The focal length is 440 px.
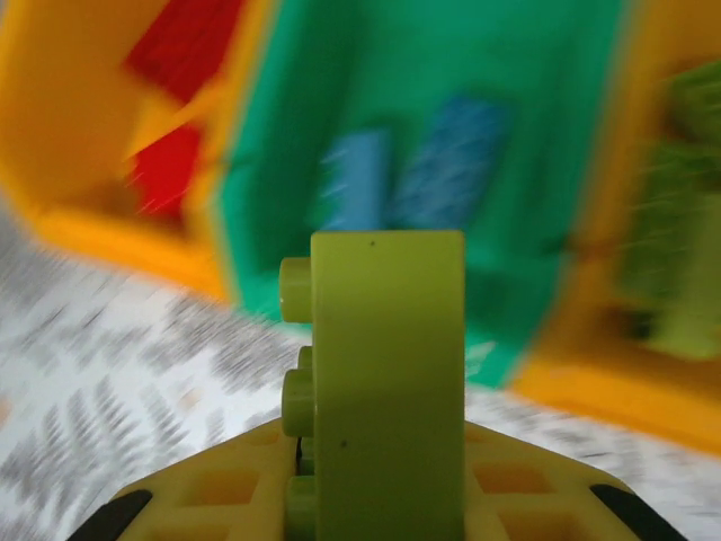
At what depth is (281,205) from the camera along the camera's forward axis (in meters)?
0.18

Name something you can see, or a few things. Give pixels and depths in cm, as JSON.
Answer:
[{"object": "lime green lego", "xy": [383, 383], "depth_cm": 5.8}, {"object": "green bin", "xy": [451, 69], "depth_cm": 22.3}]

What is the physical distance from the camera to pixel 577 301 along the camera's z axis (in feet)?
0.51

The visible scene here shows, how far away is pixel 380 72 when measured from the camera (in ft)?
0.75

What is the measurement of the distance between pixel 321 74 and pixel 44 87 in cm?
12.7

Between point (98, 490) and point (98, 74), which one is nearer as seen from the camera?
point (98, 74)

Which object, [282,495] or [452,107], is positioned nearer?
[282,495]

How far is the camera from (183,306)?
9.57 inches

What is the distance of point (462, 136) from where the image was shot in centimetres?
20.0

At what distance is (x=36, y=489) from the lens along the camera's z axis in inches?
9.86

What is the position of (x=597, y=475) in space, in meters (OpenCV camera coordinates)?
(0.035, 0.031, 0.065)

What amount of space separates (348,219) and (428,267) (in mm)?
138

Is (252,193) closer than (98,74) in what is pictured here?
Yes

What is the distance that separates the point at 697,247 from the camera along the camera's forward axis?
0.553 feet

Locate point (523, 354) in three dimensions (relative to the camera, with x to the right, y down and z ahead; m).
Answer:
(0.058, 0.031, 0.161)

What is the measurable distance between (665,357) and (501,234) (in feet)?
0.28

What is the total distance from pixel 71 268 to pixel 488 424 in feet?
0.82

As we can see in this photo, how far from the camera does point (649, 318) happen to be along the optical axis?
0.18 m
